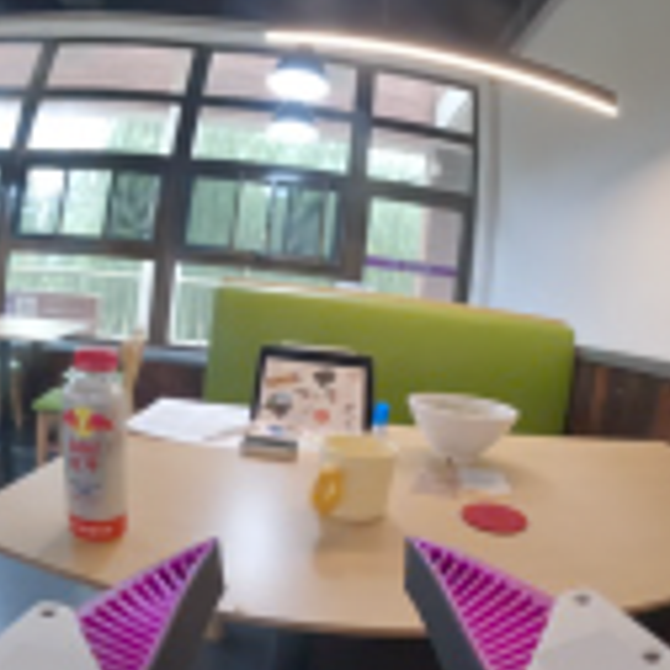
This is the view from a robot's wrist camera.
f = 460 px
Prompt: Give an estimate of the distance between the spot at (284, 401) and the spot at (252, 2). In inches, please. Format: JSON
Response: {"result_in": 127.8}

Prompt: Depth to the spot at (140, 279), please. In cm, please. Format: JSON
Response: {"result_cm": 311.2}

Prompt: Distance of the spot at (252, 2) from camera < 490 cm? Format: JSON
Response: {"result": true}

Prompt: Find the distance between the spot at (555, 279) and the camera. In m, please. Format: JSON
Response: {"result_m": 2.305}

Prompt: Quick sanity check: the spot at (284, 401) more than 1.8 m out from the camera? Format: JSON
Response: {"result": false}

